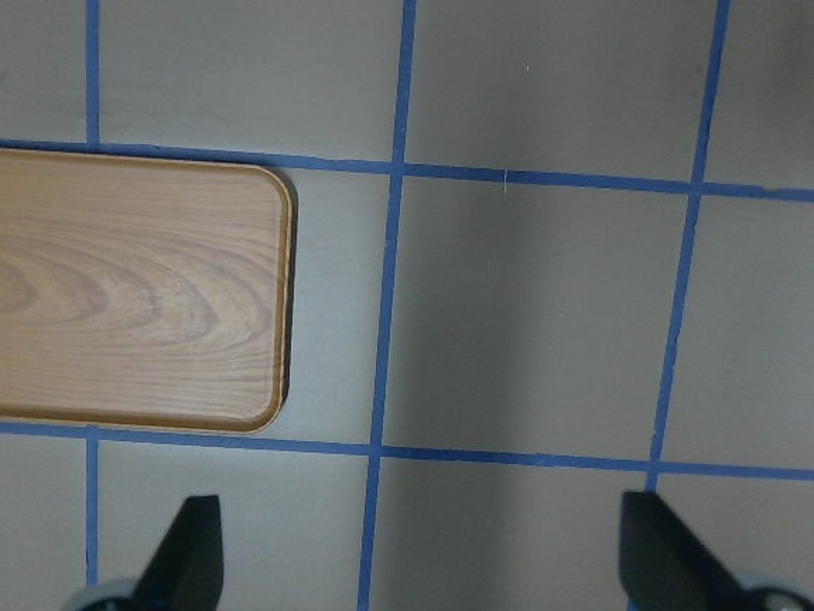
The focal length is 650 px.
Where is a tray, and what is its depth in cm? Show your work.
Position in the image: (93, 289)
Edges: (88, 422), (105, 155)
Apparent size = √((105 - 88)² + (422 - 155)²) = 268 px
True size ≈ 22.4 cm
Distance from the camera = focal length × true size / apparent size = 650 × 22.4 / 268 = 54.3 cm
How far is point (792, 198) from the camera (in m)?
0.528
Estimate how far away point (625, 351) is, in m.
0.547
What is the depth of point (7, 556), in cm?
57.4
